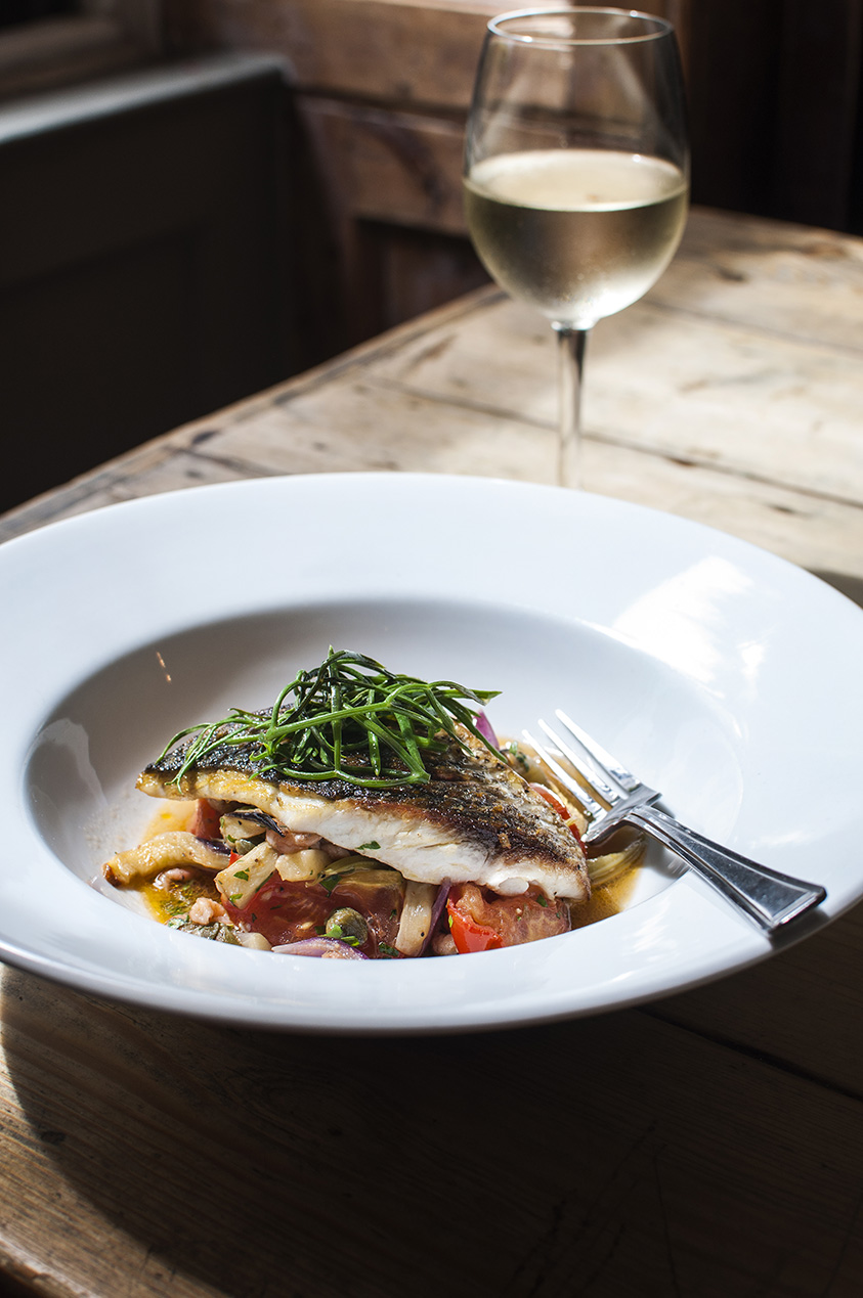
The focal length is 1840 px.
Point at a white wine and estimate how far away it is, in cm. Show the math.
Pixel: (576, 227)
Edges: (469, 222), (683, 230)
Apparent size = sqrt((683 - 469)^2 + (230 - 222)^2) = 214 px
Physical size ≈ 8.3 cm
Depth = focal length * physical size / apparent size = 1840 * 8.3 / 214 = 71.4 cm
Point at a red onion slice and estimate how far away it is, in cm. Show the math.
Pixel: (321, 949)
Edges: (274, 946), (367, 955)
Apparent size = sqrt((367 - 274)^2 + (955 - 946)^2) = 93 px
Physical size ≈ 2.7 cm
Depth = focal length * physical size / apparent size = 1840 * 2.7 / 93 = 53.4 cm
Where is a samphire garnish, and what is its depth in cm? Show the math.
Pixel: (346, 724)
Edges: (167, 746), (497, 694)
Apparent size = sqrt((497 - 167)^2 + (746 - 694)^2) = 334 px
Physical size ≈ 10.1 cm
Depth = focal length * physical size / apparent size = 1840 * 10.1 / 334 = 55.6 cm
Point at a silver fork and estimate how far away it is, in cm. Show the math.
Pixel: (690, 847)
Edges: (524, 732), (796, 916)
Apparent size = sqrt((796 - 524)^2 + (916 - 732)^2) = 328 px
Physical size ≈ 9.2 cm
Depth = focal length * physical size / apparent size = 1840 * 9.2 / 328 = 51.6 cm
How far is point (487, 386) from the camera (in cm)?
94.2
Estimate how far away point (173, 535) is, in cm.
66.9
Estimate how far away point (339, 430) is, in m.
0.88
